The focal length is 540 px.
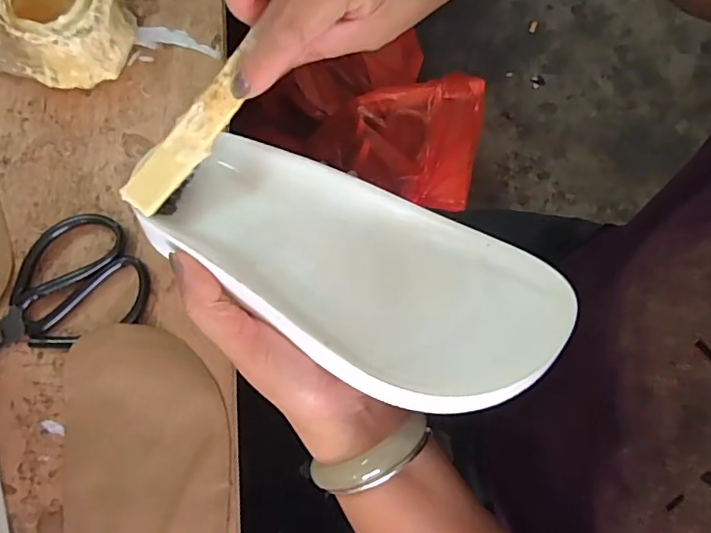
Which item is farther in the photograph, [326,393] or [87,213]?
[87,213]

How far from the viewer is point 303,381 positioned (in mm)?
268

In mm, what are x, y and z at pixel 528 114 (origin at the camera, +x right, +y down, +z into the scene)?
(373, -326, 1166)

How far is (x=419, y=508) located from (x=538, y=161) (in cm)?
100.2

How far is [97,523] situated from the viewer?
0.352 m

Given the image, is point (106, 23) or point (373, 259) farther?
point (106, 23)

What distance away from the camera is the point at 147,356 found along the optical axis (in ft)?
1.207

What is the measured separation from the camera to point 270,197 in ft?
0.963

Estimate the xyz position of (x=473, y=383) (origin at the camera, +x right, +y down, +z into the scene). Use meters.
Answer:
(0.052, 0.051, 0.236)

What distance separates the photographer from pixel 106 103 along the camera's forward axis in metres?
0.414

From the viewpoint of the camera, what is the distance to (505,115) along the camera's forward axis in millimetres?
1169

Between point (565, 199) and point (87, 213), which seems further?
point (565, 199)

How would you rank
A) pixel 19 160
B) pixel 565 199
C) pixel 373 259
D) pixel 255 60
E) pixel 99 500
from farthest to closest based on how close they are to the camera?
pixel 565 199, pixel 19 160, pixel 99 500, pixel 373 259, pixel 255 60

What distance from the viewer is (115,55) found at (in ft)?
1.327

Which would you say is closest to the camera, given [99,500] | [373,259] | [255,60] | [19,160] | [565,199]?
[255,60]

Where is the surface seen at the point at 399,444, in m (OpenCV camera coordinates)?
(0.023, 0.092, 0.280)

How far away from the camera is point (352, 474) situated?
0.278 metres

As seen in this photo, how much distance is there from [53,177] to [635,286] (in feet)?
1.290

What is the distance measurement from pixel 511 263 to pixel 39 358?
1.058ft

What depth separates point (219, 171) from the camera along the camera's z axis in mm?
304

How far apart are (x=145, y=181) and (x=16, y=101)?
8.87 inches

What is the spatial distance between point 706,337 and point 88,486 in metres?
0.366

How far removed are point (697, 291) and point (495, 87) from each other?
1.039m
